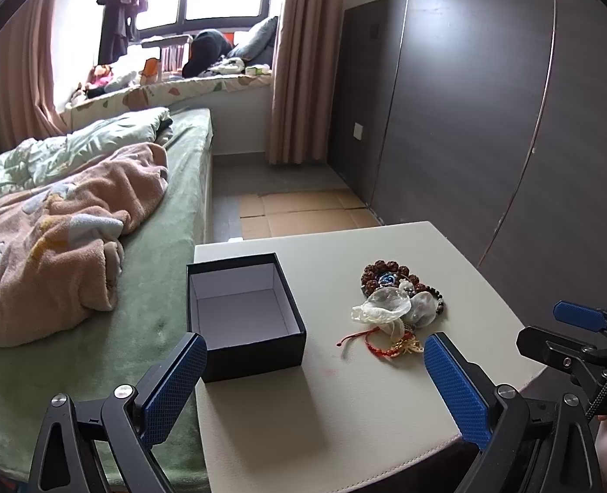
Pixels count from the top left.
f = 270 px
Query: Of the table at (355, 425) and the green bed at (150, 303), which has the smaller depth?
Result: the table
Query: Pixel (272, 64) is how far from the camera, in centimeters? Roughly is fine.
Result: 139 centimeters
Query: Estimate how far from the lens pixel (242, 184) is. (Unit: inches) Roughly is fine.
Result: 62 inches
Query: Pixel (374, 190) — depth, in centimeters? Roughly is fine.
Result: 136 centimeters
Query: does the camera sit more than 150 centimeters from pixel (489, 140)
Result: no
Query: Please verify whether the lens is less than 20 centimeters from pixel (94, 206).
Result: no
